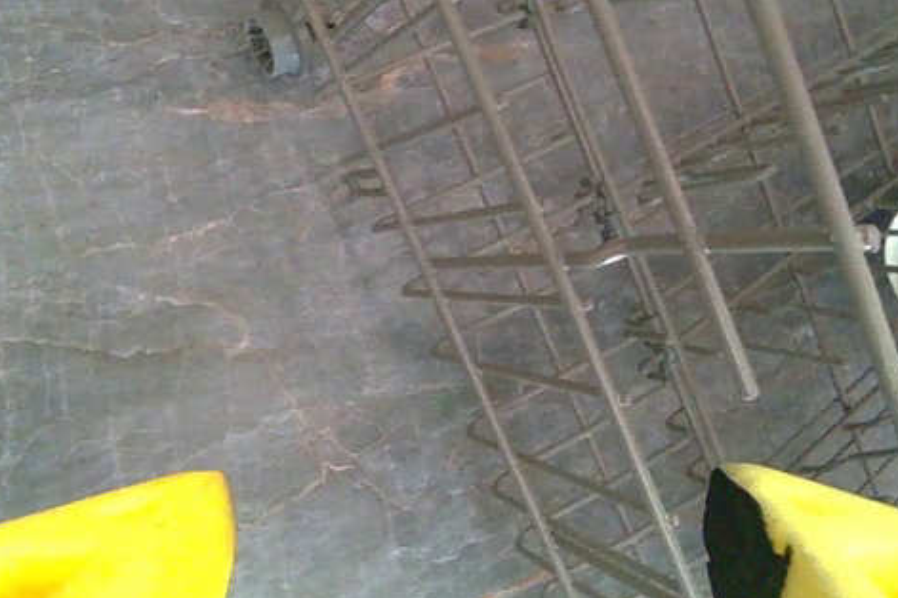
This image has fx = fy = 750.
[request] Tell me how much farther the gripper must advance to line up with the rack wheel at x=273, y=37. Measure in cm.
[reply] around 23.3 centimetres
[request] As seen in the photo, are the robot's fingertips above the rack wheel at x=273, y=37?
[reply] no
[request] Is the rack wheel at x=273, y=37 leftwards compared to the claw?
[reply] yes
